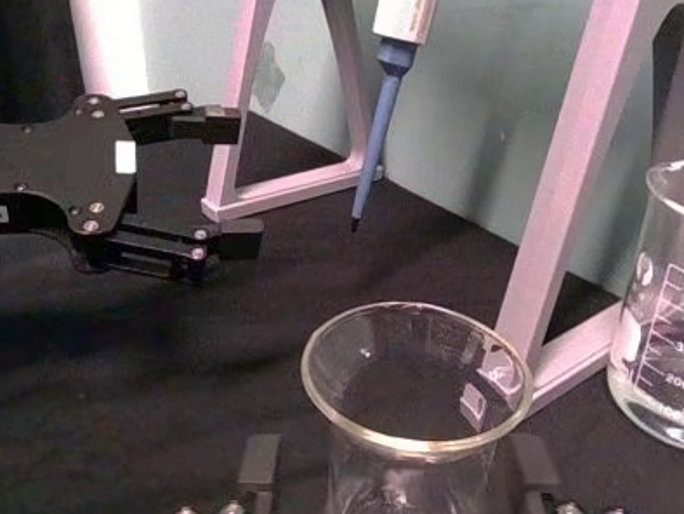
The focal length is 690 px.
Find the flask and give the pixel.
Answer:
(403,494)

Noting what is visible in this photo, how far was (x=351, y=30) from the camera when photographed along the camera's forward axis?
0.528 meters

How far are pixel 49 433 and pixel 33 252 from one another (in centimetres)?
18.6

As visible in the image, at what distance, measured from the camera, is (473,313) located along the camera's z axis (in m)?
0.424

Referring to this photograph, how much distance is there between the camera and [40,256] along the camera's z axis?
46.9 cm

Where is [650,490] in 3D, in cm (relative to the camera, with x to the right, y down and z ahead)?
(13.7, 10.4, 29.9)

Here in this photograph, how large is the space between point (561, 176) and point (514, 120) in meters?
0.198

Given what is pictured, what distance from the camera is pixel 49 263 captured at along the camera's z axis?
46.3 cm

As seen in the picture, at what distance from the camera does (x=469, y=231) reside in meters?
0.523

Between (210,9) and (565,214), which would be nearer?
(565,214)

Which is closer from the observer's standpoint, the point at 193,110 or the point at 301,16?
the point at 193,110

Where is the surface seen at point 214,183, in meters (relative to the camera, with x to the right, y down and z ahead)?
(-0.097, -0.056, 0.522)

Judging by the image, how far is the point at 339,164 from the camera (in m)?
0.601

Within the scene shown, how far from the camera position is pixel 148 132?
0.333 meters

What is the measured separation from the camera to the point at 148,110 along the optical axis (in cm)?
32.8

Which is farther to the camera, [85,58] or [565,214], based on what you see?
[85,58]

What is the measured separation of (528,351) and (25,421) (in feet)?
0.794
